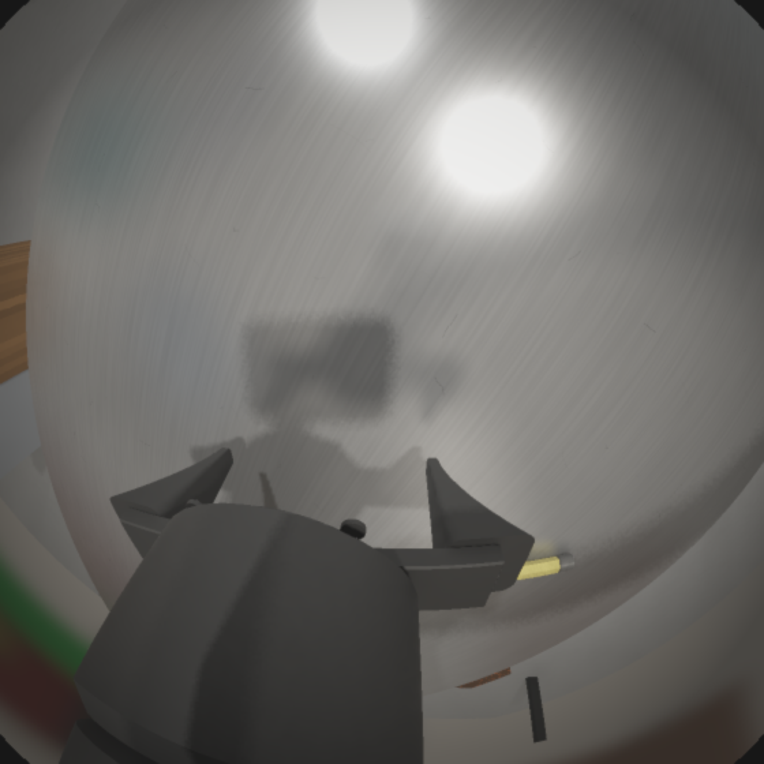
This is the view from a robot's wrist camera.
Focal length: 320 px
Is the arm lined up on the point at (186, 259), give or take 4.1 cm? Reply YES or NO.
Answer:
NO
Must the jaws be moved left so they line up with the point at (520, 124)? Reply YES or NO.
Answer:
NO
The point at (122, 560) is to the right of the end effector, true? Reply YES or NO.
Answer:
NO
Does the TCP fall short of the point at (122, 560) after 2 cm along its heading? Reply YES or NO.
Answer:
YES
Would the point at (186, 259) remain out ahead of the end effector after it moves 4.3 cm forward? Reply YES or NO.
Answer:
NO
